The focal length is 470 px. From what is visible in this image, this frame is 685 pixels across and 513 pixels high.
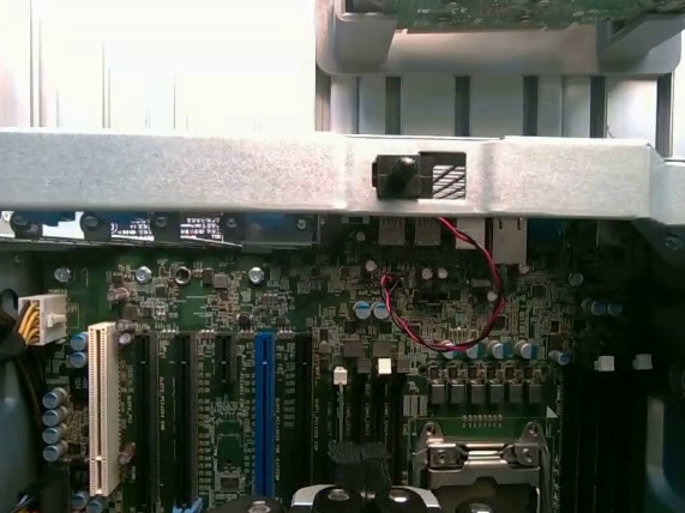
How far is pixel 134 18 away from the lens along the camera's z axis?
10.08 inches

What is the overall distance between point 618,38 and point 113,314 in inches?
12.06

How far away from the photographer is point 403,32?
265 mm

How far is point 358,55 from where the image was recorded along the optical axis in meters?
0.256

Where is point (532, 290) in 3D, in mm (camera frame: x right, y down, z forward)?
(103, 19, 257)

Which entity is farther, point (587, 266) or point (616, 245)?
point (587, 266)

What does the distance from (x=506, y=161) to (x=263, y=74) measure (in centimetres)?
19.3

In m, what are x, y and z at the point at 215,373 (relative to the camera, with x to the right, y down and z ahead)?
(-0.067, 0.062, 0.247)

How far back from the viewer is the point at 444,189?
0.102 meters

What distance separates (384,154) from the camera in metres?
0.101

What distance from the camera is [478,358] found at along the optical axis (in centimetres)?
25.4

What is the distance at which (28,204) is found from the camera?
0.316 ft

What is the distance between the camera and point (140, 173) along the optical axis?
0.097 metres

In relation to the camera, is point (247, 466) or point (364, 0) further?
point (247, 466)

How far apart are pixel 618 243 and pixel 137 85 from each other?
263mm

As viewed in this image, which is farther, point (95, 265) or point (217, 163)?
point (95, 265)

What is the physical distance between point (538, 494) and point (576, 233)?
0.143 m
